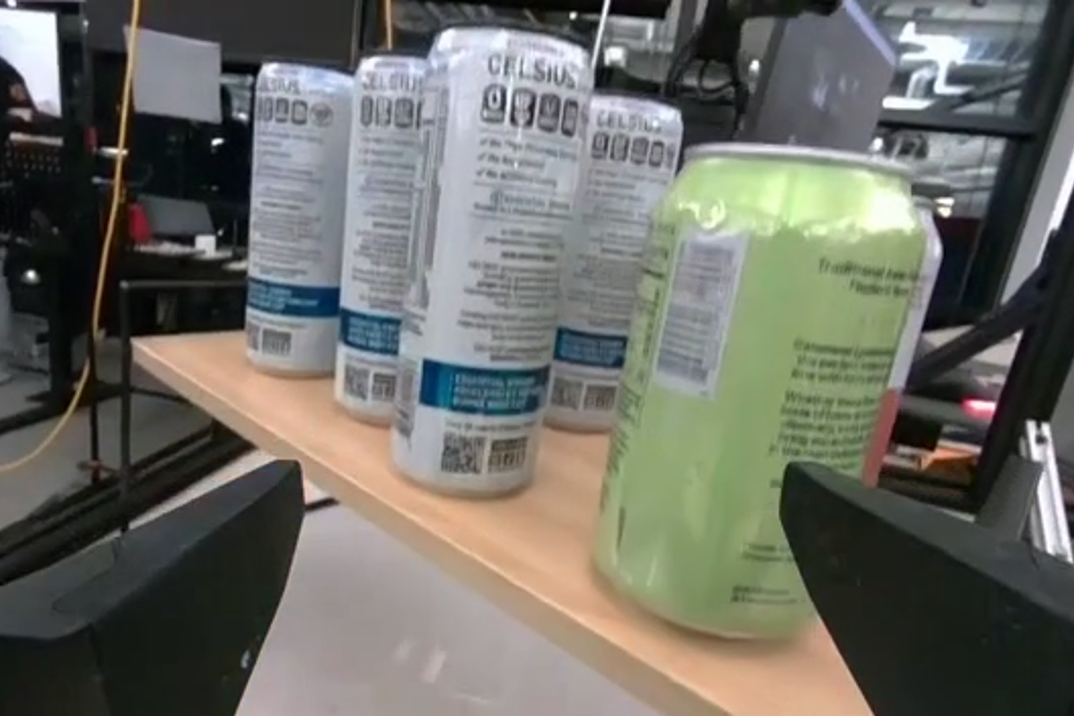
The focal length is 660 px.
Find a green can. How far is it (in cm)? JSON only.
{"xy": [790, 241], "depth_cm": 14.2}
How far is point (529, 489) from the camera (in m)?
0.253
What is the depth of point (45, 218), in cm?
218.0
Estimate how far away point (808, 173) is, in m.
0.144
